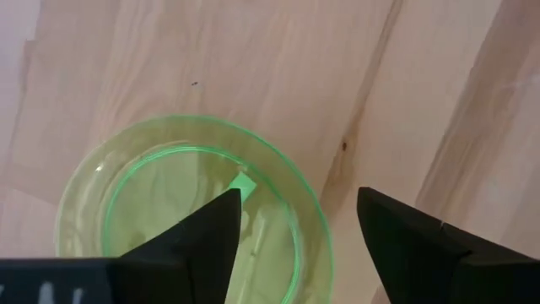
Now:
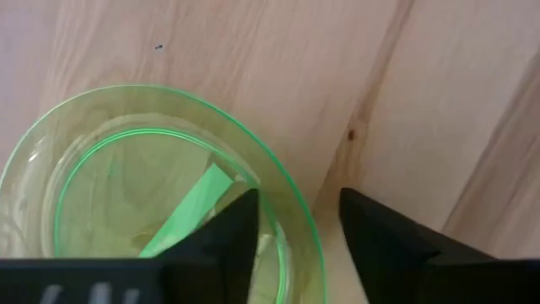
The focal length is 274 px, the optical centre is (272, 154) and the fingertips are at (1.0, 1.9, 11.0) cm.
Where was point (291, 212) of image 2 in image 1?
[303, 203]
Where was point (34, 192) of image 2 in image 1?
[92, 202]
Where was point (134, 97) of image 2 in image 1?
[173, 125]
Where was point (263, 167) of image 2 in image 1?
[281, 173]
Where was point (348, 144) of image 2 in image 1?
[342, 153]
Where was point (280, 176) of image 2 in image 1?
[295, 177]
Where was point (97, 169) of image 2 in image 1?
[142, 180]
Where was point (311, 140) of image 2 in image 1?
[316, 150]
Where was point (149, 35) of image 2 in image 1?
[186, 74]
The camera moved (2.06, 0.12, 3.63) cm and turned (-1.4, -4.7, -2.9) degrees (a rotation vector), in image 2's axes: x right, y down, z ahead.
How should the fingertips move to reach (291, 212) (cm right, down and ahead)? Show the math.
Match in image 1: (303, 203)
Lens distortion: small
Corrected for the turn = (303, 203) rotated by (1.4, 4.7, 2.9) degrees = (323, 199)
Disparity in x = 323 - 291 = 32 px
Pixels from centre = 323 - 272 = 51 px
Depth = (focal length * move right - pixels from centre * move ahead) / disparity = (274 * 2.06 - 51 * 3.63) / 32 = (564.44 - 185.13) / 32 = 379.31 / 32 = 11.9 cm
Right of the camera = (x - centre x) * depth / focal length = (291 - 272) * 11.9 / 274 = 0.8 cm
Down from the camera = (y - centre y) * depth / focal length = (212 - 154) * 11.9 / 274 = 2.5 cm
From the fingertips = (right, down, depth) - fingertips = (0.8, 2.5, 11.9) - (1.0, 1.9, 11.0) = (-0.2, 0.6, 0.9) cm
If I closed now, would that point be between the fingertips? maybe
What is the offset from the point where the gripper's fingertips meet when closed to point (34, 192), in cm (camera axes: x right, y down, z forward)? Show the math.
Match in image 1: (92, 202)
Lens distortion: small
Corrected for the turn = (92, 202) rotated by (1.4, 4.7, 2.9) degrees = (121, 185)
Disparity in x = 121 - 34 = 87 px
Pixels from centre = 121 - 272 = -151 px
Depth = (focal length * move right - pixels from centre * move ahead) / disparity = (274 * 2.06 - (-151) * 3.63) / 87 = (564.44 - (-548.13)) / 87 = 1112.57 / 87 = 12.8 cm
Right of the camera ~ -11.3 cm
Down from the camera ~ 1.8 cm
From the fingertips = (right, down, depth) - fingertips = (-11.3, 1.8, 12.8) - (1.0, 1.9, 11.0) = (-12.3, -0.1, 1.8) cm
If I closed now, would that point be between the fingertips? no
